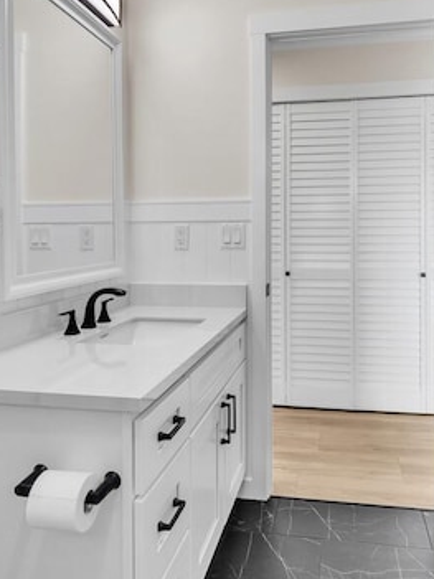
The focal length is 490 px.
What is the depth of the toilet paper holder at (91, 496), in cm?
100.9
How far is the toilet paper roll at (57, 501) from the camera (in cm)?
96.7
